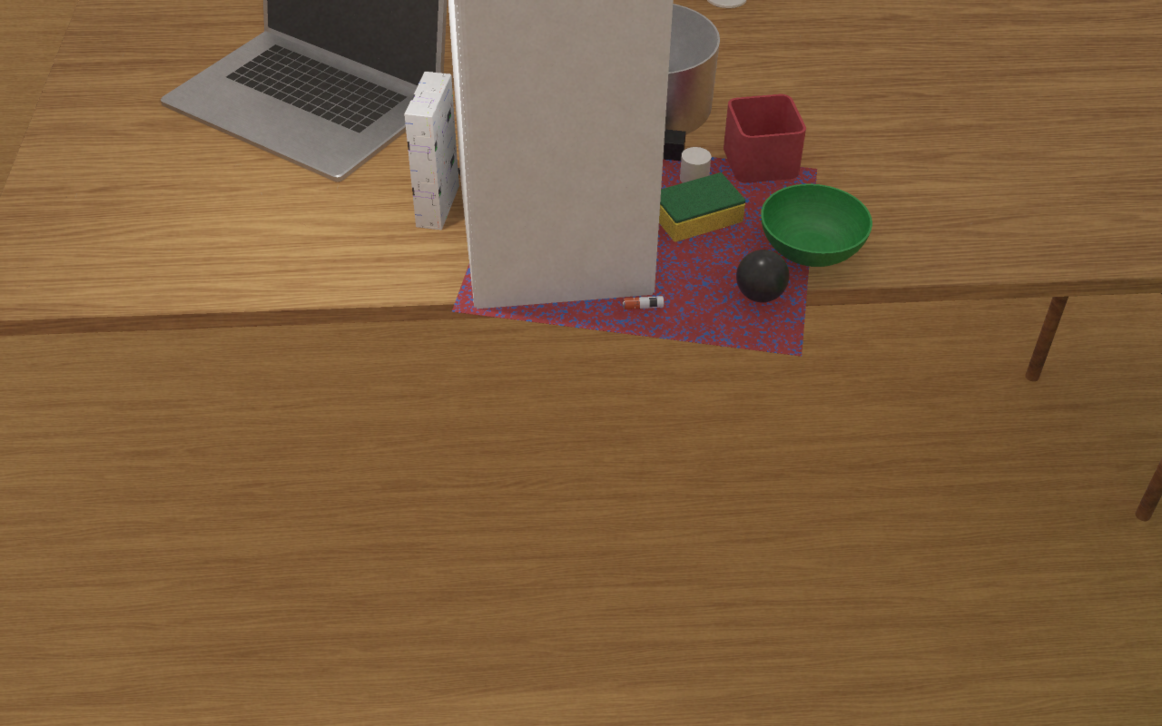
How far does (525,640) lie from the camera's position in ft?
7.408

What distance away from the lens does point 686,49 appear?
2016 millimetres

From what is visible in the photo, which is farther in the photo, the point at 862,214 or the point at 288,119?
the point at 288,119

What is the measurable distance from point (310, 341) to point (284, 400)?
0.173m

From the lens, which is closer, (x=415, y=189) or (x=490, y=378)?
(x=415, y=189)

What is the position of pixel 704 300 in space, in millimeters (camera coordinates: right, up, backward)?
(157, 79, -1685)

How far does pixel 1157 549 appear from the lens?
2.406m

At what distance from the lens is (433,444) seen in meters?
2.572

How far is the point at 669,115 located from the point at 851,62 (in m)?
0.371

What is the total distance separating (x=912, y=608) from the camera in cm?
231.1

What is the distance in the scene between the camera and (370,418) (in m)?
2.618

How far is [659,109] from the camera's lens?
149.2 cm

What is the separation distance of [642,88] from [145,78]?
36.99 inches

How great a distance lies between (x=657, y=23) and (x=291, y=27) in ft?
2.848

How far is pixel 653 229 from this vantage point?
161.5 cm

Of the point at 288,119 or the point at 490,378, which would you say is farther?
the point at 490,378

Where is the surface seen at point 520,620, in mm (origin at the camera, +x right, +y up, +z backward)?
(-104, -445, -2287)

